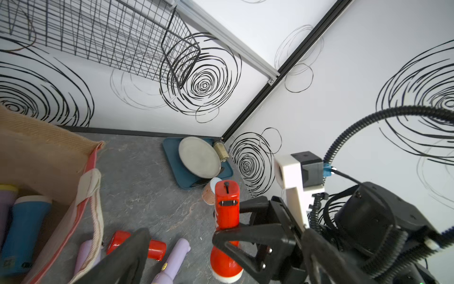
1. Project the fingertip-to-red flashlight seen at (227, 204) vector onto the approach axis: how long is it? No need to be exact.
0.07 m
